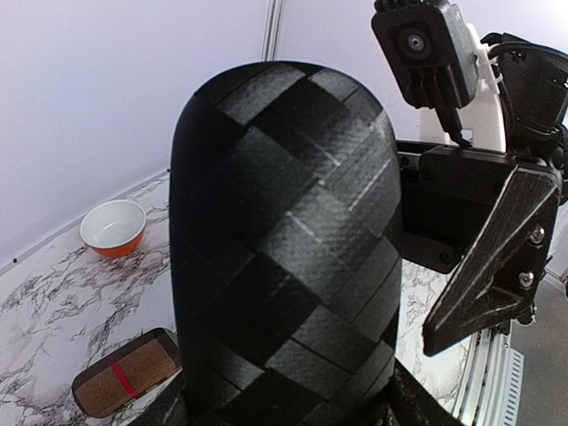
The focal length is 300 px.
The z-distance from the camera to the spot at pixel x=326, y=402 is 66 millimetres.
Relative to the camera, the spot at pixel x=327, y=338 sits at a depth of 65 millimetres.
The depth at the spot at pixel x=214, y=335 is 64 millimetres.
Seen from the camera, the spot at pixel x=87, y=364 lies at a depth of 304 millimetres.
Of the spot at pixel x=103, y=192 and the spot at pixel x=193, y=407, the lower depth value goes to the spot at pixel x=193, y=407.
The spot at pixel x=235, y=102 appears at a camera distance of 64 millimetres.
